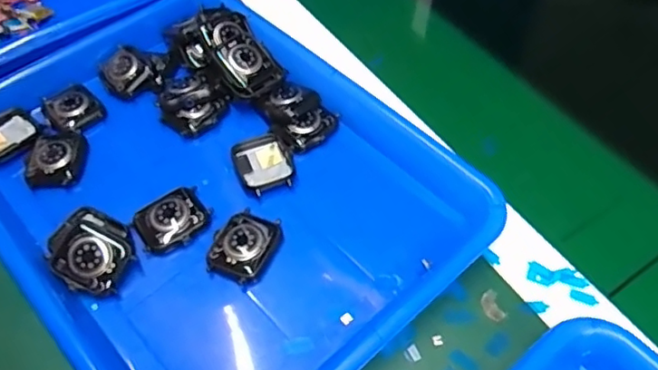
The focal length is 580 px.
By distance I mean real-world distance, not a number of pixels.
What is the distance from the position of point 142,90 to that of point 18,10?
15.1 centimetres

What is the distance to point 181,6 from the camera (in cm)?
48.5

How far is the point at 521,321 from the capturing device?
33.8cm

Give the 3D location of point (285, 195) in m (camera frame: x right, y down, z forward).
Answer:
(-0.029, 0.007, 0.387)

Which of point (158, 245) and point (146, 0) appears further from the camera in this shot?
point (146, 0)

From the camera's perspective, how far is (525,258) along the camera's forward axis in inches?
14.27

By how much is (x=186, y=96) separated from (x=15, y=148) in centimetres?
12.4

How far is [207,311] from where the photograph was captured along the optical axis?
344mm

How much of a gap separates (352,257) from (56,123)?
0.786 feet

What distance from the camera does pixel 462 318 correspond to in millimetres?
341

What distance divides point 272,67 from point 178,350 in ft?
0.698

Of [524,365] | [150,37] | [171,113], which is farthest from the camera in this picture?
[150,37]

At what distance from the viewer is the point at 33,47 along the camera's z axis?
450mm

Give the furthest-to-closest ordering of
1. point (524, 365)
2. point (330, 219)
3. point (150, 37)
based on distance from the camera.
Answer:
point (150, 37), point (330, 219), point (524, 365)

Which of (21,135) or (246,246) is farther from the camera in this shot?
(21,135)

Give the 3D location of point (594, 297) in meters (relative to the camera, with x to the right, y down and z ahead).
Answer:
(0.158, 0.067, 0.346)

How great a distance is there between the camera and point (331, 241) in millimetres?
370

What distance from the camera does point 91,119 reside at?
431 mm

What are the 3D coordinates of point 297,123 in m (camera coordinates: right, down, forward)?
(-0.022, -0.044, 0.415)

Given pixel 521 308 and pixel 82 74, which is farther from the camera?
pixel 82 74

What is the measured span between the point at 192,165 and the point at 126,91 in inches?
3.38

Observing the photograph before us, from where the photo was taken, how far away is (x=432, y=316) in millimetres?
342

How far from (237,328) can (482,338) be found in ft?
0.465
